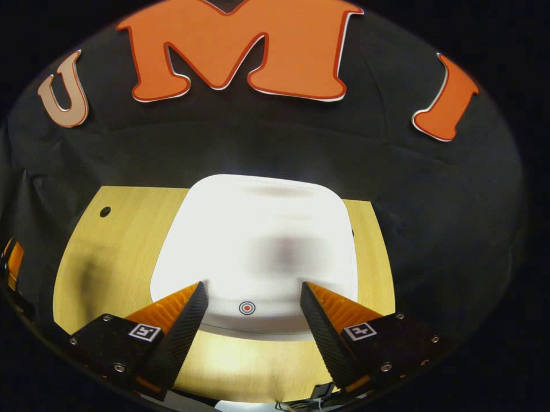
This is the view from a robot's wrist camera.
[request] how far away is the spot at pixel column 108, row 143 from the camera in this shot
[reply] 27.0 centimetres, roughly.
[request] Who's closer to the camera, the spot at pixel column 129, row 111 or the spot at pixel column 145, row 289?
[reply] It looks like the spot at pixel column 129, row 111 is nearer.
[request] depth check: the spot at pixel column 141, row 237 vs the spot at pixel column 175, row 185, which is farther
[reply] It would be the spot at pixel column 175, row 185.
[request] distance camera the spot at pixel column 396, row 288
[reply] Close to 65.5 centimetres.
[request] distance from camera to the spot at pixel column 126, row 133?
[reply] Close to 26.0 centimetres.
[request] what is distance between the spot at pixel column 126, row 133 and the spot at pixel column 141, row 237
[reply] It's about 31.8 centimetres.
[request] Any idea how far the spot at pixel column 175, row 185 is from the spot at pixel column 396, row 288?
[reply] About 103.6 centimetres apart.
